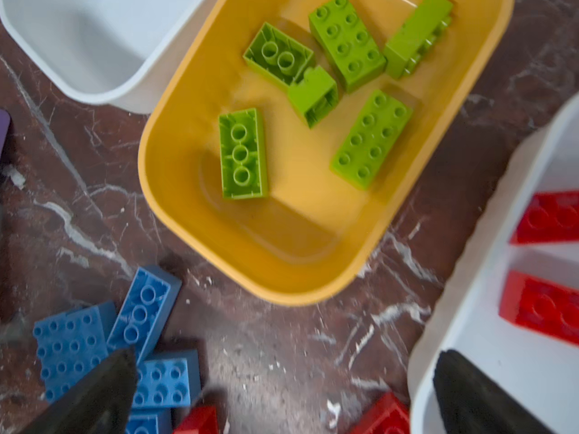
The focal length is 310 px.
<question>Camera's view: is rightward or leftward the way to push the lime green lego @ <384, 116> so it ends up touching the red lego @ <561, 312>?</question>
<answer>Rightward</answer>
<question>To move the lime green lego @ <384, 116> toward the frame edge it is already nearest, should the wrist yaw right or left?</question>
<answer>Left</answer>
